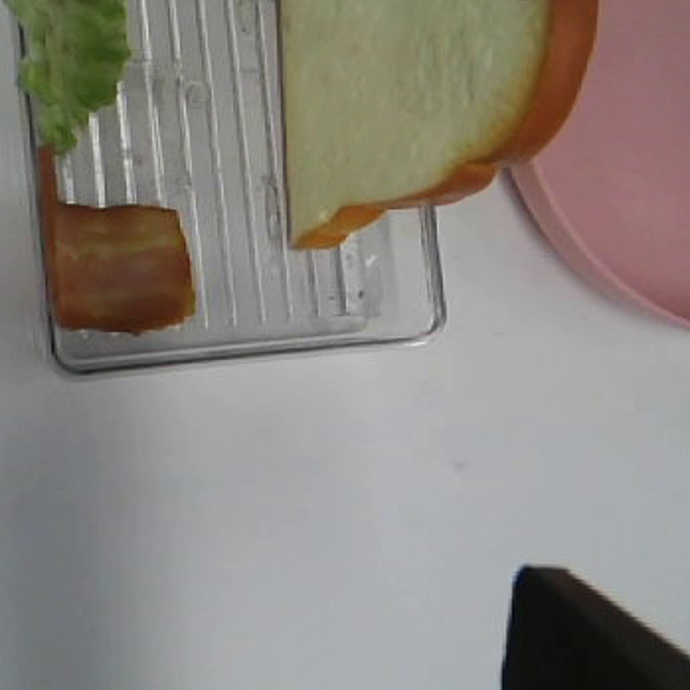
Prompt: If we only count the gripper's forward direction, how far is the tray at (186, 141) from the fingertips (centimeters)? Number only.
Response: 26.4

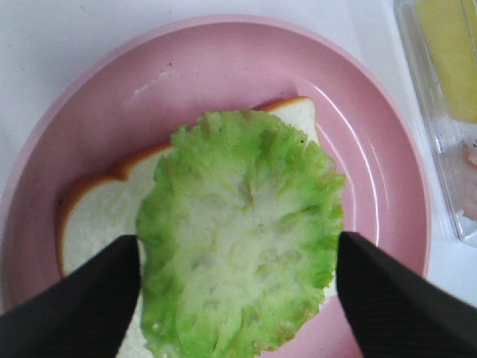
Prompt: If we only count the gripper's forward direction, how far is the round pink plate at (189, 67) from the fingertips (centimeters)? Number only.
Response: 7.5

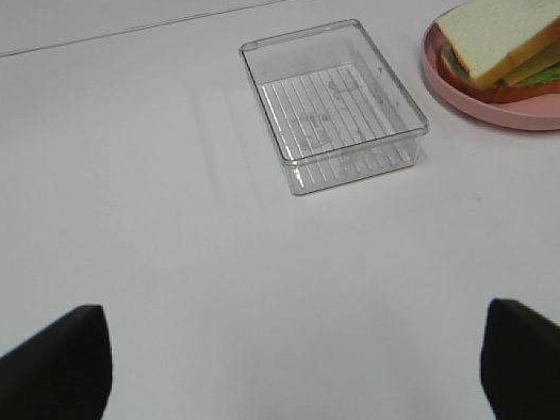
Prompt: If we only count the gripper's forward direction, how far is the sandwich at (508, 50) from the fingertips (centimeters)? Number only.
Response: 40.1

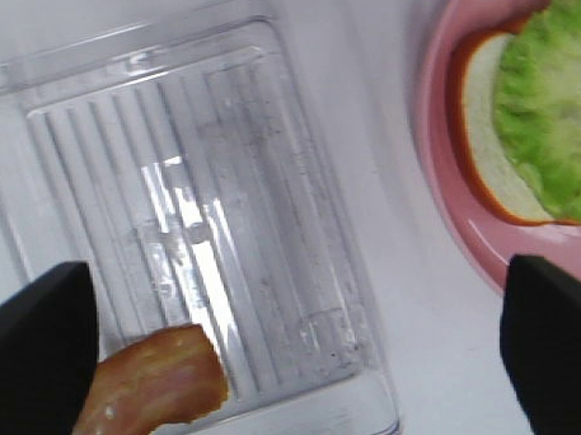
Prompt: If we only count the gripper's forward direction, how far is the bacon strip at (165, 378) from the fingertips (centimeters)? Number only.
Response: 14.2

